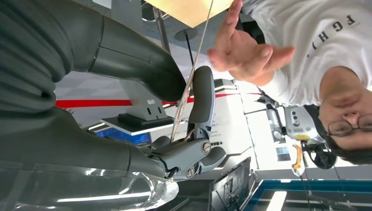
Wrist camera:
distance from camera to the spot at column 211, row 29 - 2.64 meters.
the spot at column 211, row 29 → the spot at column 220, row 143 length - 4.51 meters.
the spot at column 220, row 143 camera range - 6.45 meters.
